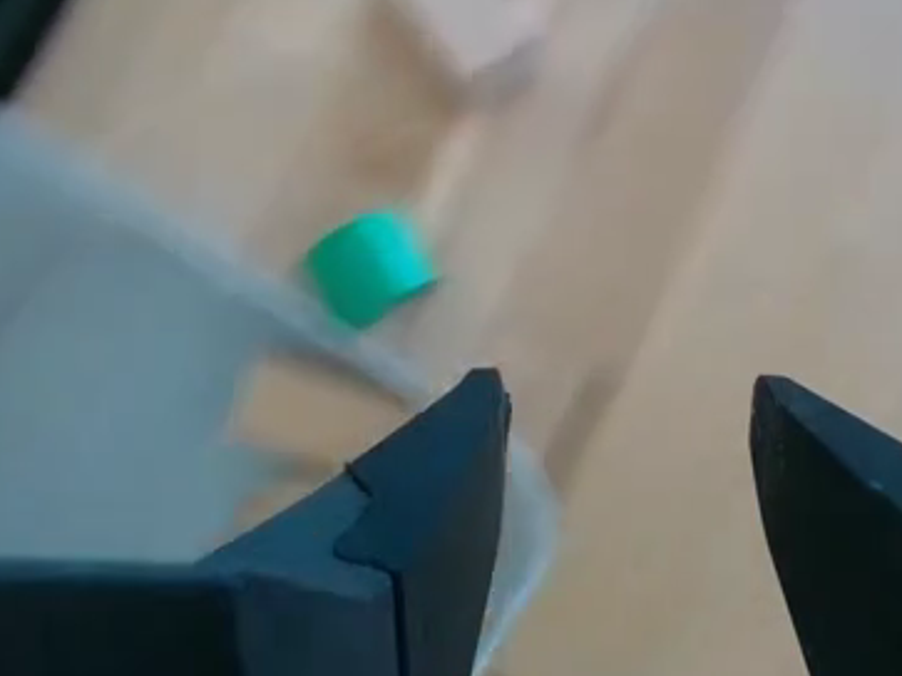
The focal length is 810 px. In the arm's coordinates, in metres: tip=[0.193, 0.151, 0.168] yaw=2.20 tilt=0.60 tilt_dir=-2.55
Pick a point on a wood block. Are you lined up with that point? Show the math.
Wood block: at (470, 18)
Spot straight below the gripper: (579, 454)
Gap right in the picture ~ -0.037 m
Gap up in the picture ~ 0.142 m
Picture right, in the arm's axes = (cos(yaw), sin(yaw)) = (cos(2.20), sin(2.20)) = (-0.589, 0.808)
Picture up, in the arm's axes = (-sin(yaw), cos(yaw)) = (-0.808, -0.589)
Move = gap right * picture right + gap up * picture up = -0.037 * (-0.589, 0.808) + 0.142 * (-0.808, -0.589) = (-0.093, -0.114) m
Target = tip + move = (0.193, 0.151) + (-0.093, -0.114) = (0.100, 0.037) m
Length of the move = sqrt((-0.093)**2 + (-0.114)**2) = 0.147 m
Lined up (within 0.02 m)? 0.147 >= 0.02, so no
